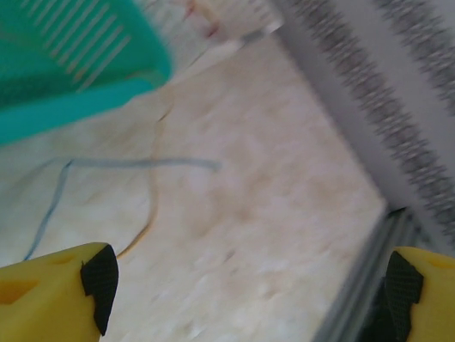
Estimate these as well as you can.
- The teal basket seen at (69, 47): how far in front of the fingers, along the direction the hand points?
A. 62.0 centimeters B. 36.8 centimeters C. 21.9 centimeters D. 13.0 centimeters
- C. 21.9 centimeters
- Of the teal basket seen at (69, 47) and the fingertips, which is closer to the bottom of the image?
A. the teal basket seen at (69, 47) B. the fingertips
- B. the fingertips
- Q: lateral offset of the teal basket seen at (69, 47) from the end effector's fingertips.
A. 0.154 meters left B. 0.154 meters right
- A. 0.154 meters left
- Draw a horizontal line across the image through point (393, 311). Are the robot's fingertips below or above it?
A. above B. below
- A. above
